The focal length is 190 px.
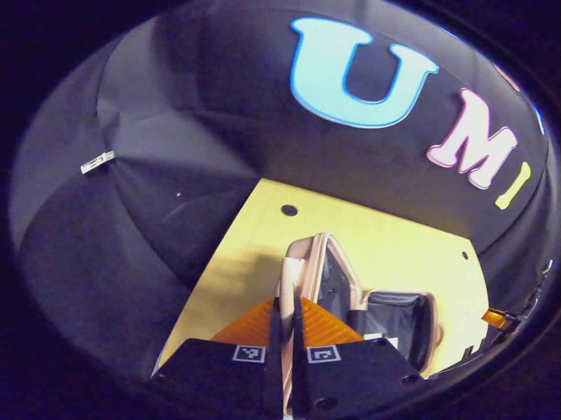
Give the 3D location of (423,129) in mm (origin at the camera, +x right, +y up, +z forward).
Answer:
(357, 233, 325)

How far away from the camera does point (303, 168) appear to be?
0.59 meters

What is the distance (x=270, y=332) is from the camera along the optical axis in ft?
0.28

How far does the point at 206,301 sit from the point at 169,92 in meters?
0.63

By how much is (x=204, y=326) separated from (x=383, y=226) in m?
0.68

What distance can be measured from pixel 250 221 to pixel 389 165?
1.521ft

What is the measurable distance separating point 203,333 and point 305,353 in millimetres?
364

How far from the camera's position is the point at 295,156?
55.2 centimetres

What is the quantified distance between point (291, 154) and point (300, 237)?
0.29 metres

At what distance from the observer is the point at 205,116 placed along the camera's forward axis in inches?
18.37

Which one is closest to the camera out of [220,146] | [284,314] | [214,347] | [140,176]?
[214,347]

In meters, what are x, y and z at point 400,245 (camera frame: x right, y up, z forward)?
(0.434, -0.147, 0.566)

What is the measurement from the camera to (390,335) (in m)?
0.29

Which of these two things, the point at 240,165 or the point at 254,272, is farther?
the point at 240,165

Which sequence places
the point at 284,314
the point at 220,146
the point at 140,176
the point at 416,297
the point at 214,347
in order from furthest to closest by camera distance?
the point at 220,146
the point at 140,176
the point at 416,297
the point at 284,314
the point at 214,347

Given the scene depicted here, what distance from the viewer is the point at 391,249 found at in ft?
1.81

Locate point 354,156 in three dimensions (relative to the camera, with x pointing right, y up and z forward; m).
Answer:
(0.211, 0.177, 0.487)

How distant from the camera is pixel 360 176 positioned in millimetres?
544

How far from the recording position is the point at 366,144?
44.0 centimetres

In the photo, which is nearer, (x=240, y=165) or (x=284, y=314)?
(x=284, y=314)

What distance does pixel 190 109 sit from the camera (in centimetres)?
43.3

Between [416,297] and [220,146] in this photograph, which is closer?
[416,297]

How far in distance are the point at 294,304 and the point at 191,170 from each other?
0.56 m
